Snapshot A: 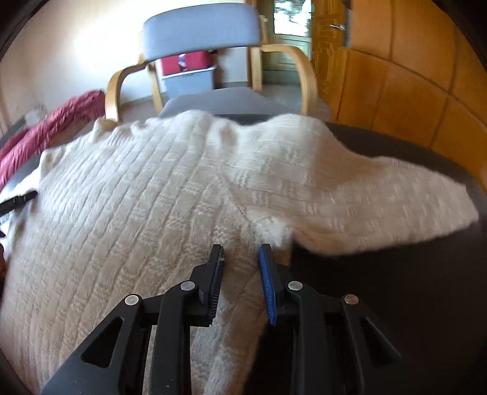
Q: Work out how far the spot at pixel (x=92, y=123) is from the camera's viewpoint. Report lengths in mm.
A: ~1250 mm
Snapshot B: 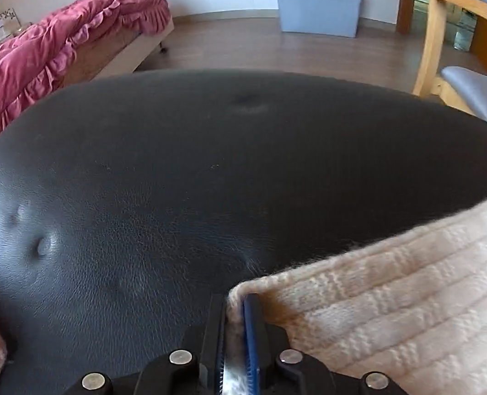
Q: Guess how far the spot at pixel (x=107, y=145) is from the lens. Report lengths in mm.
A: ~204 mm
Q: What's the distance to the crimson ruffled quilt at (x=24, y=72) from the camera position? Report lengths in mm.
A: ~578 mm
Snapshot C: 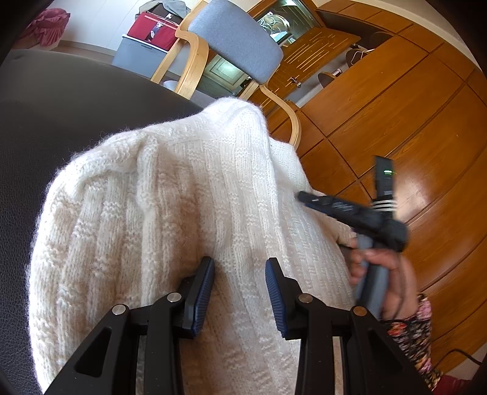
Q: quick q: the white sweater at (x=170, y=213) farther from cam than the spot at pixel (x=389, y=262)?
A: no
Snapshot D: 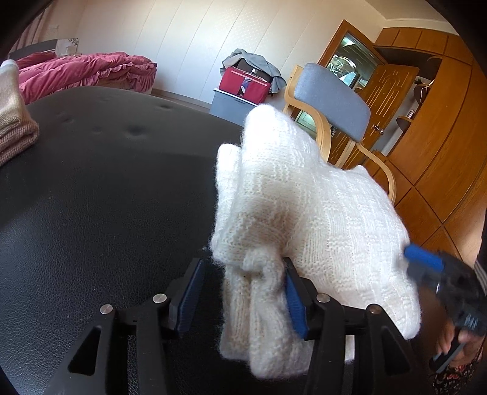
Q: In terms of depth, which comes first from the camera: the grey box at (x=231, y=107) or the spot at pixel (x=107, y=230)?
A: the spot at pixel (x=107, y=230)
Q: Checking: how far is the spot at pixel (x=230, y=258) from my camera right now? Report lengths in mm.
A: ~108 mm
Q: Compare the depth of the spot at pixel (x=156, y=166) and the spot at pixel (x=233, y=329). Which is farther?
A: the spot at pixel (x=156, y=166)
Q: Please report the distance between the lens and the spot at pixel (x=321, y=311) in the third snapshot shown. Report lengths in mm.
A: ~71 mm
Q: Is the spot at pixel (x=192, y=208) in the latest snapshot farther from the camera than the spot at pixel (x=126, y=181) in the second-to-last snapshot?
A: yes
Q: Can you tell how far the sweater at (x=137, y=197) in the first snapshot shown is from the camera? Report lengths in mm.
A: ~155 mm
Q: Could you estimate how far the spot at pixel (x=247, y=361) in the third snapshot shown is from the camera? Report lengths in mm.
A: ~101 mm
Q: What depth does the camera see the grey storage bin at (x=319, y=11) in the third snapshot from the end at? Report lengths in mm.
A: ~1452 mm
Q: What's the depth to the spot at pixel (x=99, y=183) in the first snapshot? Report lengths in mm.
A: ~170 mm
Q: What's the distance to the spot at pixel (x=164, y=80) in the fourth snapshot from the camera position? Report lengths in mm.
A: ~1858 mm
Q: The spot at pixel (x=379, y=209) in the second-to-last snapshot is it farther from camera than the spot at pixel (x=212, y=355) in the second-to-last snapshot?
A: yes
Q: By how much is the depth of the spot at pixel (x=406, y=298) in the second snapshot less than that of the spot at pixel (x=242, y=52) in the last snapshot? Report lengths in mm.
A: 1300 mm
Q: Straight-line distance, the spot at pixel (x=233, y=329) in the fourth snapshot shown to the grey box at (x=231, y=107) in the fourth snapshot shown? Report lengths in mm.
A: ~2090 mm
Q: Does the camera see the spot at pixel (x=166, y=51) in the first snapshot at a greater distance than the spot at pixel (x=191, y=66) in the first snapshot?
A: no
